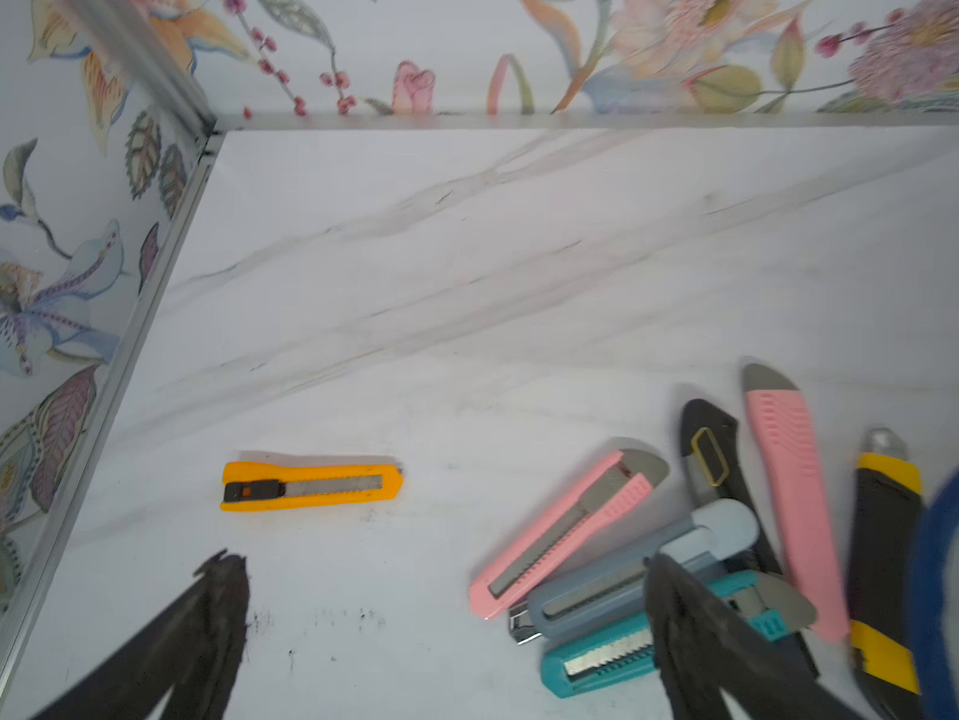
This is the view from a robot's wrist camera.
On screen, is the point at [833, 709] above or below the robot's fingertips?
In the image, the point at [833, 709] is below the robot's fingertips.
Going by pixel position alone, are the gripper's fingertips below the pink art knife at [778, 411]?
Yes.
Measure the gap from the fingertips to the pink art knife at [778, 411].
The gap is 0.290 m.
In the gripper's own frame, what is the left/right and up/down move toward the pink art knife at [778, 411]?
Move 0.227 m right and 0.071 m down.
